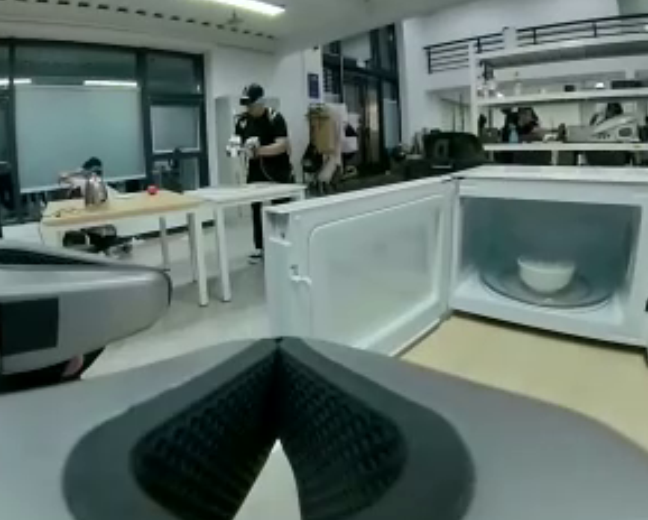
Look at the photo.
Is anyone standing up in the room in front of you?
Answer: Yes, someone is standing near the tables in the background.
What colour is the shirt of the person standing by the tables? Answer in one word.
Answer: Black
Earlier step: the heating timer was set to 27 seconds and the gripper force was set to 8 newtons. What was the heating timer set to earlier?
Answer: 27 seconds
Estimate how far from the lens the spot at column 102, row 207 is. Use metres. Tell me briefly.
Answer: I'd say 1.85 meters.
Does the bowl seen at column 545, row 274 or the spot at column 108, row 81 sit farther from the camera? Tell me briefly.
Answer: The spot at column 108, row 81 is deeper.
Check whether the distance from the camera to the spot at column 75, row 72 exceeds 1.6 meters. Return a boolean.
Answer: True
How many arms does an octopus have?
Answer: Eight arms
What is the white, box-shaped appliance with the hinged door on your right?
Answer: A microwave oven
